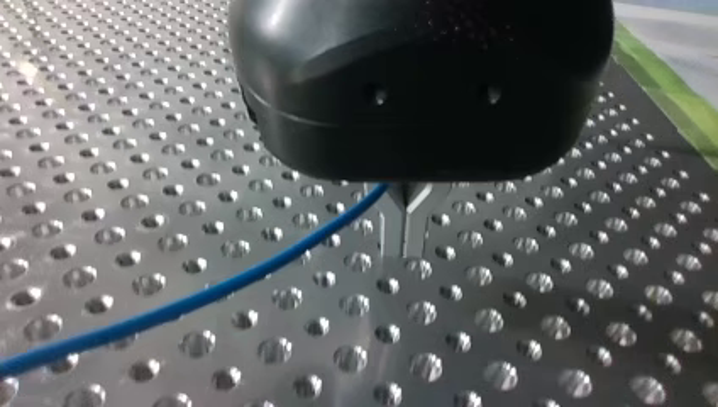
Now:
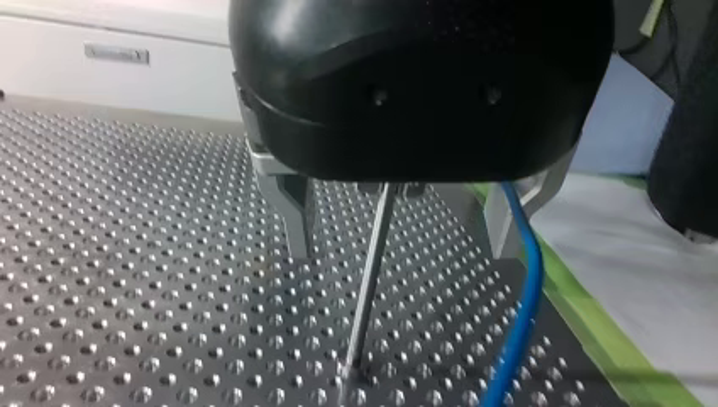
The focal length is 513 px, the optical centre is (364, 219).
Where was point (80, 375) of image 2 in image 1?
[152, 93]
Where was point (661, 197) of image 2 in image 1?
out of view
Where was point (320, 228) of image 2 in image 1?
hidden
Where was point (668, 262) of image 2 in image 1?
out of view
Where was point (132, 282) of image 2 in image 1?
[208, 45]
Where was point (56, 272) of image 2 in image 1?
[142, 34]
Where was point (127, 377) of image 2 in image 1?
[193, 98]
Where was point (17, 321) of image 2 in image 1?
[104, 60]
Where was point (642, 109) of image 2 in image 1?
out of view
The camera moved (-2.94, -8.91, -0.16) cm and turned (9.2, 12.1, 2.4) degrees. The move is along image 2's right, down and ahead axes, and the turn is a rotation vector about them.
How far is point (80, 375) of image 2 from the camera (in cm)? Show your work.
In image 1: (152, 93)
Lens distortion: small
Corrected for the turn = (152, 93) rotated by (-9.2, -12.1, -2.4) degrees = (15, 180)
Disparity in y = 180 − 375 = -195 px
Pixels from centre = 180 − 219 = -39 px
Depth = (focal length × move down − pixels from centre × move ahead) / disparity = (513 × (-8.91) − (-39) × (-0.16)) / (-195) = (-4570.83 − 6.24) / (-195) = -4577.07 / (-195) = 23.5 cm
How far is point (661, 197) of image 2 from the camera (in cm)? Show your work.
In image 1: out of view, so can't triangulate
Estimated depth ≈ 68.0 cm
